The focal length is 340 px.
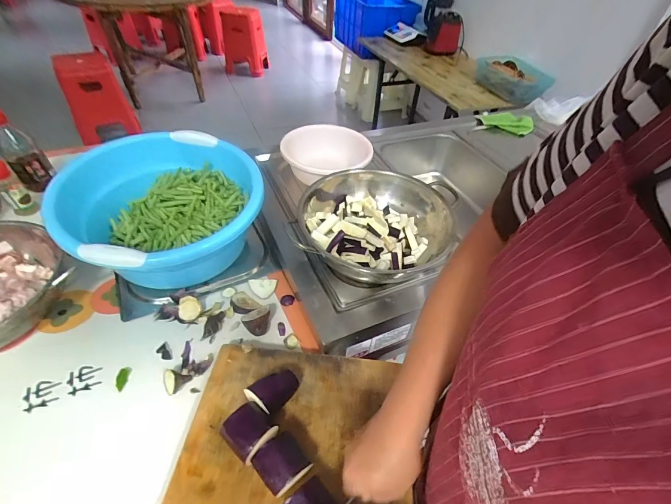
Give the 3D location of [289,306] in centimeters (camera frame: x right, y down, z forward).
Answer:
(-9.4, 11.3, 69.7)

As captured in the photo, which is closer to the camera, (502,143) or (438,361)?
(438,361)

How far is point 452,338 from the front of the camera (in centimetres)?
33.3

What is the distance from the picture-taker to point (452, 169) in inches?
51.00

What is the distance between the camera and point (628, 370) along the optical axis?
0.452 ft

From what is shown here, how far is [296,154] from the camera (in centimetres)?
93.1

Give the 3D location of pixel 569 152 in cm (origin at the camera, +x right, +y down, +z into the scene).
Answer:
(16.9, -7.1, 23.9)

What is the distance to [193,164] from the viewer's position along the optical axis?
0.802 meters

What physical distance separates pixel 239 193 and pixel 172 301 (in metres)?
0.269

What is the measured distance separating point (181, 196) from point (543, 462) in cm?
77.4

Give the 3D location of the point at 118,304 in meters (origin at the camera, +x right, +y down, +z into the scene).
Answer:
(-0.429, 0.104, 0.678)

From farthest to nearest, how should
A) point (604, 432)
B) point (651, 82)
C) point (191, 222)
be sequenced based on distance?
point (191, 222)
point (651, 82)
point (604, 432)

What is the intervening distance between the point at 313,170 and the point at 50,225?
19.91 inches

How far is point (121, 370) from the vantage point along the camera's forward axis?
0.576 meters

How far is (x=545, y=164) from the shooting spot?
262 millimetres

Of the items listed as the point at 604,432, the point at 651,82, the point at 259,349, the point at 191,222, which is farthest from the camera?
the point at 191,222

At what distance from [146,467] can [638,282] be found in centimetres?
62.9

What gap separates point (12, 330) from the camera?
56.6 centimetres

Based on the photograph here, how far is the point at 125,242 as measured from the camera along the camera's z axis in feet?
2.269

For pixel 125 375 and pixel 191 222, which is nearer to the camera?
pixel 125 375

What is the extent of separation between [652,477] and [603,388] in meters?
0.037

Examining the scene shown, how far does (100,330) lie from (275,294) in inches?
12.73

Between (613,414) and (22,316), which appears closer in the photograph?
(613,414)
